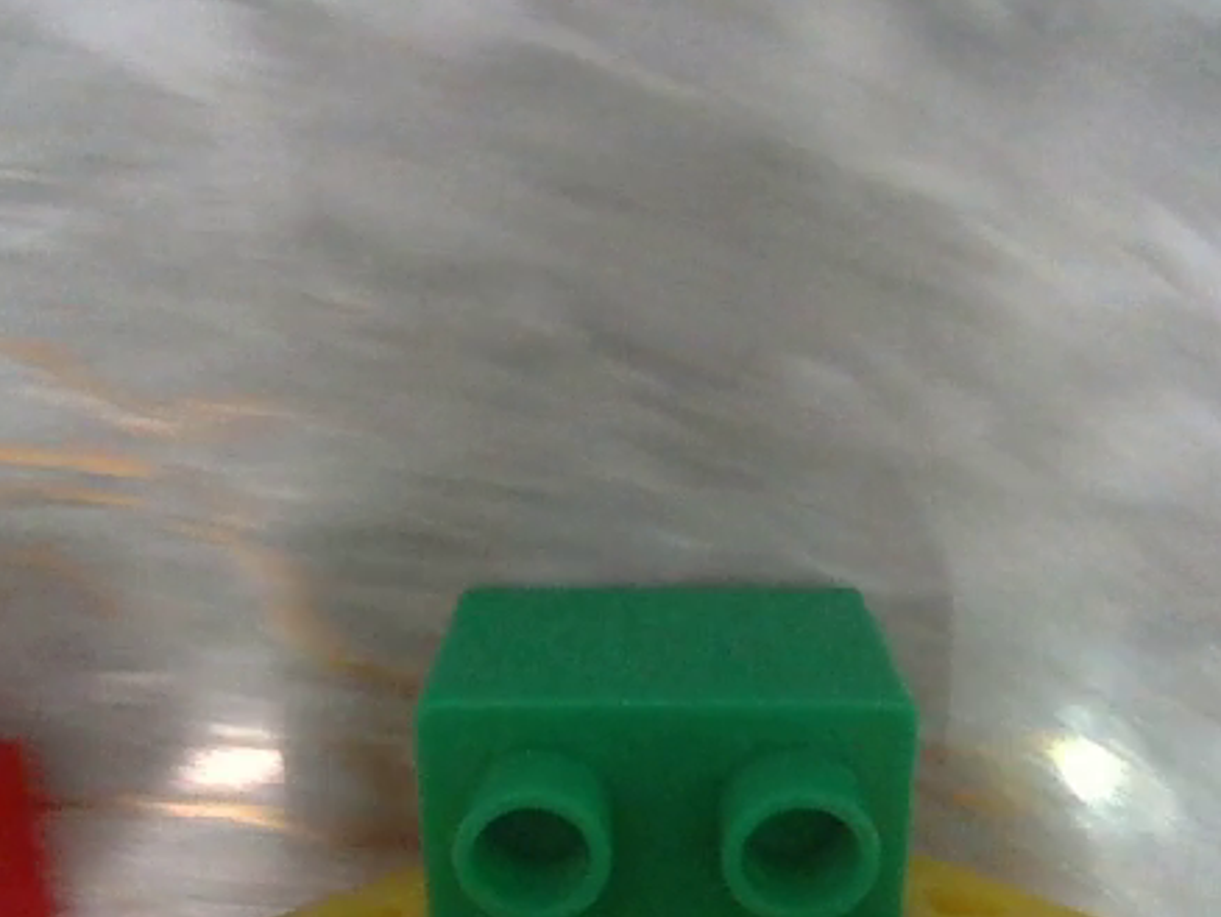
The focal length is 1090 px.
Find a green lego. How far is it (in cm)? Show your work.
Position in the image: (670, 770)
Edge pixels: (427, 880), (901, 880)
Apparent span = 901 - 427 = 474 px
Actual span ~ 3.1 cm
Distance = focal length * actual span / apparent span = 1090 * 3.1 / 474 = 7.1 cm
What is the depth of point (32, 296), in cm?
7.9
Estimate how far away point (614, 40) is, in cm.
7.5
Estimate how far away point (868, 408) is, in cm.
8.3
